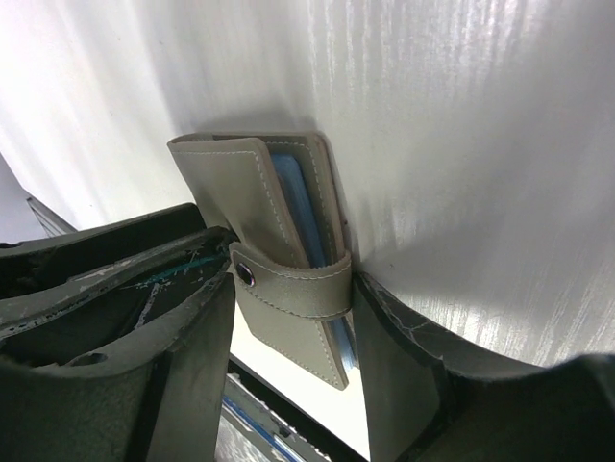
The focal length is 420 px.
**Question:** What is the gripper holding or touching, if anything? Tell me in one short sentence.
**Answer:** The gripper's fingers are around a grey-brown folded holder with a snap strap.

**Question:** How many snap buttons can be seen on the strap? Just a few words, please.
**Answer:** Just one

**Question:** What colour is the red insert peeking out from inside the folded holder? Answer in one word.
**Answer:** Blue

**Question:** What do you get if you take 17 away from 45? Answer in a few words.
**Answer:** Twenty-eight

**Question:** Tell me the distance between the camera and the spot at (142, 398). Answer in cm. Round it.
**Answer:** 6

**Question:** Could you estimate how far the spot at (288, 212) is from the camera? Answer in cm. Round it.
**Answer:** 13

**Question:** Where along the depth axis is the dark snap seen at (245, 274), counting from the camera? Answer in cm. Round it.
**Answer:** 15

